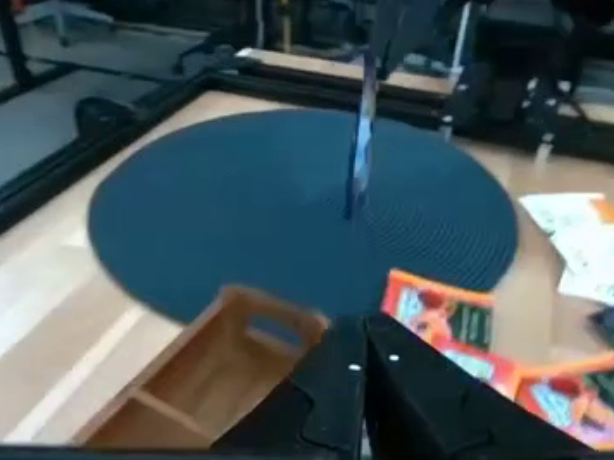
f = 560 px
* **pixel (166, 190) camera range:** 51.7 centimetres
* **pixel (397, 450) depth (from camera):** 7.2 centimetres
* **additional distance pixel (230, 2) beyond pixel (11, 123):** 96.0 centimetres
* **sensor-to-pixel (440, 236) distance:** 47.6 centimetres
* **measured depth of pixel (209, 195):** 51.2 centimetres
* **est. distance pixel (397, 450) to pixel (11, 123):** 291.6 centimetres
